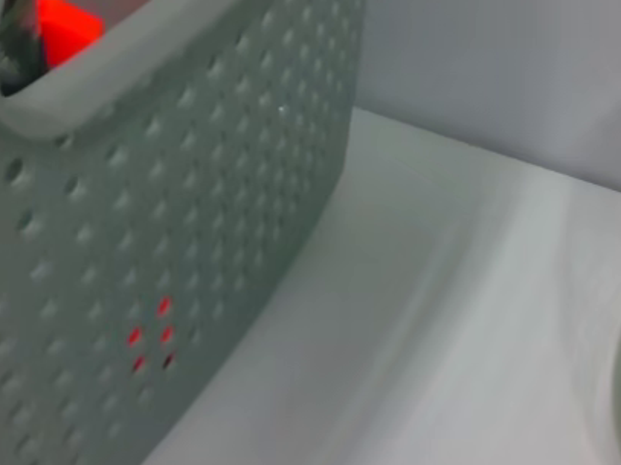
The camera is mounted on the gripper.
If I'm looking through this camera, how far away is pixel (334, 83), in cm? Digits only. 24.3
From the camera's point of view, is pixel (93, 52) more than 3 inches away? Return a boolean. true
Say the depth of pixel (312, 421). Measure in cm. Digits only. 24.1
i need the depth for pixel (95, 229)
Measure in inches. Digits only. 6.2
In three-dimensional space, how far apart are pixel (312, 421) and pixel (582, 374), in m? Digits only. 0.075
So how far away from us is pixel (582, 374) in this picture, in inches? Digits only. 10.0
